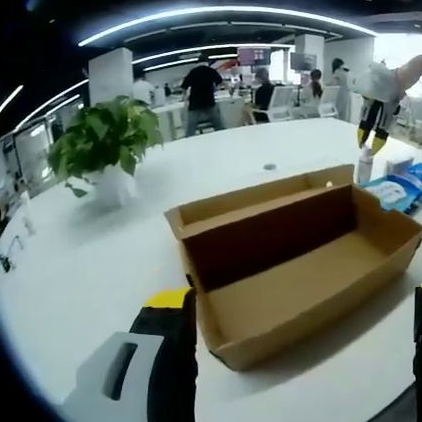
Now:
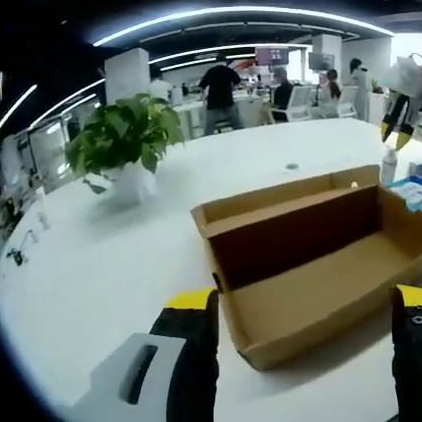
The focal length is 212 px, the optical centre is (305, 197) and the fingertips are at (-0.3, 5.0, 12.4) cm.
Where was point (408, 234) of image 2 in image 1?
[383, 233]
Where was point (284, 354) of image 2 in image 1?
[258, 354]
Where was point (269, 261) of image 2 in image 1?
[244, 261]
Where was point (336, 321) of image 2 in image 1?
[307, 320]
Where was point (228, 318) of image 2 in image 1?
[200, 318]
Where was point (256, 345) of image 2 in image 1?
[228, 344]
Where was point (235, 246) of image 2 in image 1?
[209, 247]
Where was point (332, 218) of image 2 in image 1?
[306, 218]
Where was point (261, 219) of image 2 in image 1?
[235, 220]
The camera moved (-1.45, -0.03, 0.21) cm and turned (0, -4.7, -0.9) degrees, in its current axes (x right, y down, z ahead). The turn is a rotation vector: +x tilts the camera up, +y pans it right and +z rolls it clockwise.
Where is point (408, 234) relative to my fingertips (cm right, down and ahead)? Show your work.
Match in image 1: (383, 233)
Lens distortion: too large to triangulate
Depth by eye ≈ 31.3 cm
Right of the camera ≈ 16.8 cm
Down from the camera ≈ 6.1 cm
Offset = (right, down, depth) - fingertips = (16.8, 6.1, 31.3) - (-0.3, 5.0, 12.4) = (17.1, 1.1, 18.9) cm
Between the fingers? no
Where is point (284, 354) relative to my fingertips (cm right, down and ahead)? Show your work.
Match in image 1: (258, 354)
Lens distortion: too large to triangulate
Depth by eye ≈ 16.7 cm
Right of the camera ≈ -2.1 cm
Down from the camera ≈ 15.7 cm
Offset = (right, down, depth) - fingertips = (-2.1, 15.7, 16.7) - (-0.3, 5.0, 12.4) = (-1.8, 10.7, 4.3) cm
Between the fingers? no
